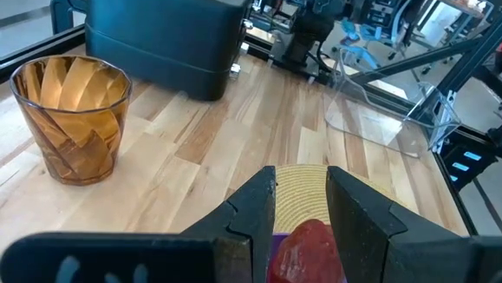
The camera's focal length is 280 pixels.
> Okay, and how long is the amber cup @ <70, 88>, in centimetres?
around 13.2 centimetres
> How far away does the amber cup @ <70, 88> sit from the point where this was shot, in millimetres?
around 293 millimetres
